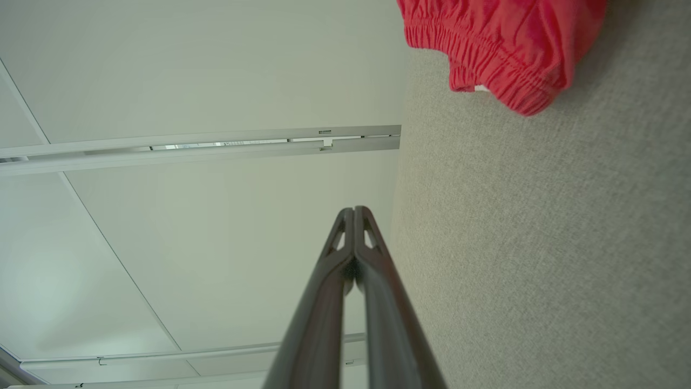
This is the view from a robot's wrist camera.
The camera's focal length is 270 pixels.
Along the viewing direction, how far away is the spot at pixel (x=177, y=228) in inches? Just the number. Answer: 33
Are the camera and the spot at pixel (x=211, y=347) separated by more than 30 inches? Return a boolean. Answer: True
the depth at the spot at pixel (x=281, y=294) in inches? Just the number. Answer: 42
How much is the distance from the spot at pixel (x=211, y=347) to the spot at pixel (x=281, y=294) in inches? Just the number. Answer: 19
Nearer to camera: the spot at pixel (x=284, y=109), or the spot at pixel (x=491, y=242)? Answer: spot at pixel (x=491, y=242)
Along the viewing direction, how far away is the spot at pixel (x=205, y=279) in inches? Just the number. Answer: 38
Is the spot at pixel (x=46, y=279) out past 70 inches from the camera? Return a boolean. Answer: False
